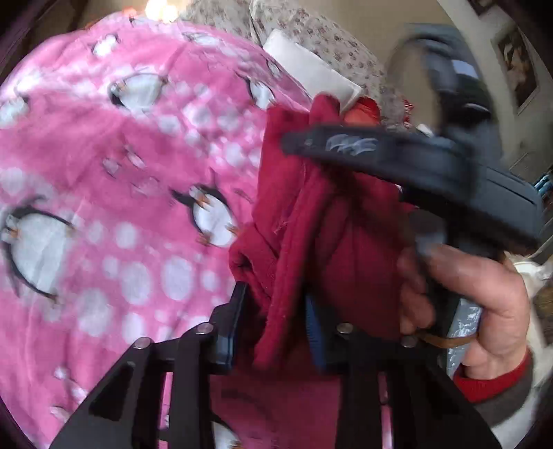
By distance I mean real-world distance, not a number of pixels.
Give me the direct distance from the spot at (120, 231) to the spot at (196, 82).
13.4 cm or so.
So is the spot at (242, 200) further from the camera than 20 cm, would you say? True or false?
False
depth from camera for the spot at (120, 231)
Its depth is about 9.0 cm.
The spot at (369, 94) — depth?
Its depth is about 72.4 cm.
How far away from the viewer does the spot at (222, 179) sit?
15.3 cm or so.
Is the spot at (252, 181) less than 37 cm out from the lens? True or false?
True
